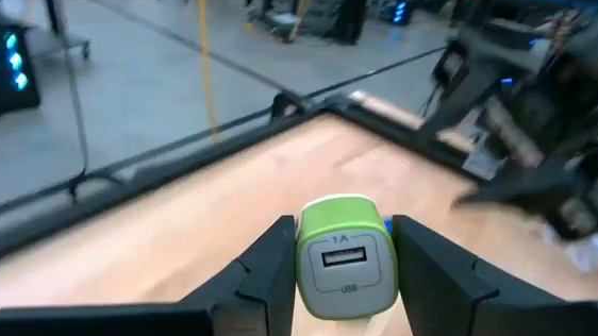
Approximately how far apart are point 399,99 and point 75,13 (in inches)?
137.70

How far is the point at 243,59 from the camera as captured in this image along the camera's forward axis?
3.442 metres

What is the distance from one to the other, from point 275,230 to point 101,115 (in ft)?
7.968

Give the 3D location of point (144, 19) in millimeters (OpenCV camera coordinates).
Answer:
(-1760, -1691, 3957)

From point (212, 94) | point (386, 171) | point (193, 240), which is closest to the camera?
point (193, 240)

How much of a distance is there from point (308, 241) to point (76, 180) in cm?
176.3

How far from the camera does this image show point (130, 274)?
32.9cm

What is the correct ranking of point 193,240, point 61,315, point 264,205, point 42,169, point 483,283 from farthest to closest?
point 42,169
point 264,205
point 193,240
point 483,283
point 61,315

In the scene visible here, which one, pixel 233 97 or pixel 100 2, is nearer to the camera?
pixel 233 97

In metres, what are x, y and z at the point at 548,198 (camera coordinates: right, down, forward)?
(0.174, 0.021, 0.232)

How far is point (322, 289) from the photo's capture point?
96 millimetres

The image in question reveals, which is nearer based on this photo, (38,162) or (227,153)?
(227,153)

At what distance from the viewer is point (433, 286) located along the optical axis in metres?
0.074

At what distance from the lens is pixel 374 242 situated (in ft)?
0.307

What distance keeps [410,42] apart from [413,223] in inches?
223.83

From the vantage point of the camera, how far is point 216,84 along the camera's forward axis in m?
2.843

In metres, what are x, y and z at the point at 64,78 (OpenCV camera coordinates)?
(-1.686, -0.647, 2.514)

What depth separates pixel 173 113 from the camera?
2.345 m

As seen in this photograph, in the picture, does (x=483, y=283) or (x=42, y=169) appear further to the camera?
(x=42, y=169)

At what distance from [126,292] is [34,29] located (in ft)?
11.096

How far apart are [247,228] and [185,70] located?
2.865 metres

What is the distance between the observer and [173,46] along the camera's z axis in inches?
134.81

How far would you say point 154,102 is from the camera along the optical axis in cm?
241.4
